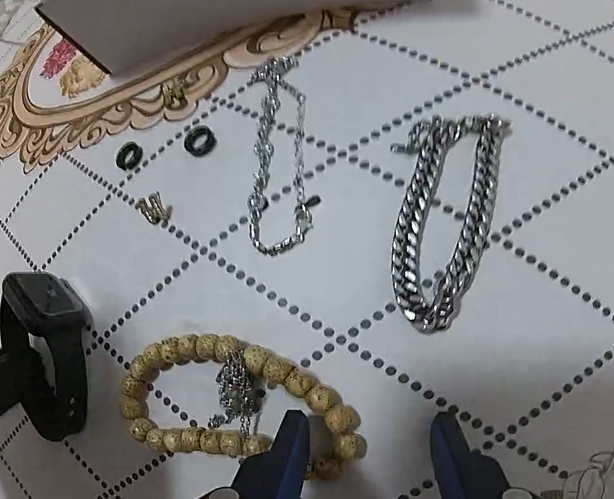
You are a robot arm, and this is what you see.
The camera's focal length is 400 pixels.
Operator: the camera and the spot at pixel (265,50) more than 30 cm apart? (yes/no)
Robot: no
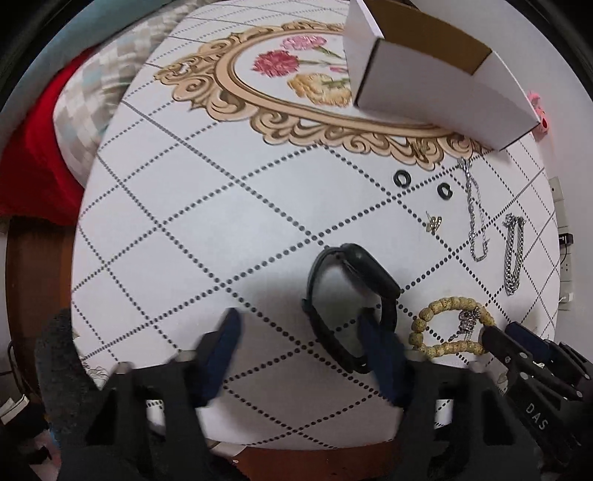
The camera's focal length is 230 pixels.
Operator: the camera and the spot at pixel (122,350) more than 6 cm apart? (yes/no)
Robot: yes
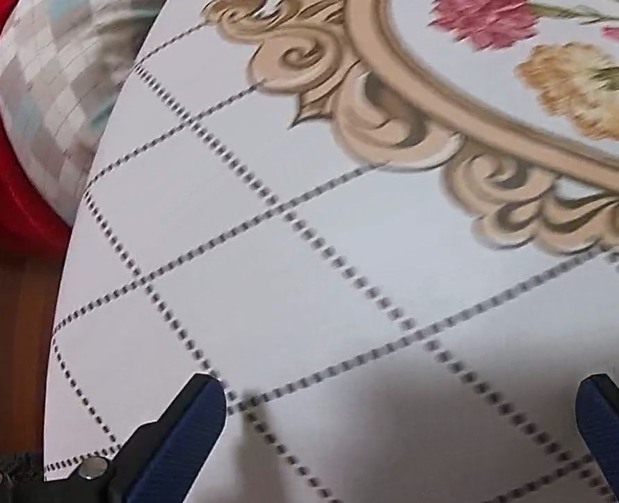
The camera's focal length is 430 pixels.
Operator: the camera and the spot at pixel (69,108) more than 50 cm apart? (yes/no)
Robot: no
